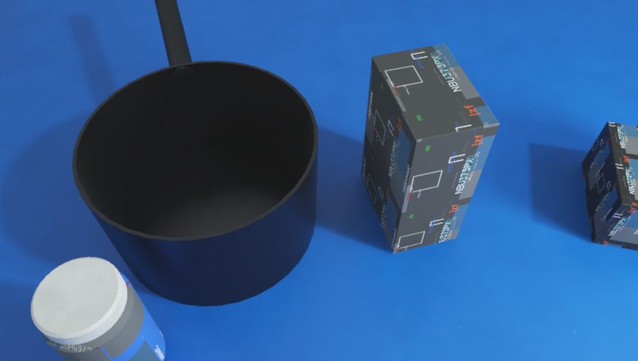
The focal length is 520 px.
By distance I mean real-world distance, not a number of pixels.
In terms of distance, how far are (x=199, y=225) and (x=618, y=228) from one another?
39.2 cm

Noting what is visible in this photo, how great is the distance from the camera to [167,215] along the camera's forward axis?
51.3 cm

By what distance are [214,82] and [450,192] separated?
24.9 cm

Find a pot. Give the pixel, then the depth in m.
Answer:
(202,174), 0.546 m

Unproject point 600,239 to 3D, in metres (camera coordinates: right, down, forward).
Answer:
(0.267, 0.056, 0.489)

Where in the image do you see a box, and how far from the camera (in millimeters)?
(423, 144), 371 millimeters

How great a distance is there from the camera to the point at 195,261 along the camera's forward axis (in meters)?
0.391

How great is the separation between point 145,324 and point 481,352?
0.271m

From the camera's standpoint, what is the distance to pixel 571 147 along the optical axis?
0.573m

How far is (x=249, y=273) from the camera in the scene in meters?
0.427

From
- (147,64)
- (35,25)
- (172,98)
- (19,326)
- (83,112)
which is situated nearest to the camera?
(19,326)

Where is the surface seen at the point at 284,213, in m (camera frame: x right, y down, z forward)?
(-0.026, 0.026, 0.398)

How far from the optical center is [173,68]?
0.484m

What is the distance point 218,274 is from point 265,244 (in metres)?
0.046

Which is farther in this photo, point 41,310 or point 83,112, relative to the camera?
point 83,112

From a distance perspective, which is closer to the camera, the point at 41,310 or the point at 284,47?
the point at 41,310

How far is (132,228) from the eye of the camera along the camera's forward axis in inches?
19.85

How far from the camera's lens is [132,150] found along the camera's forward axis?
0.508 metres

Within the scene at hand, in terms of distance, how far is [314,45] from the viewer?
0.688 m

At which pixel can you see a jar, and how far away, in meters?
(95, 314), 0.328 meters
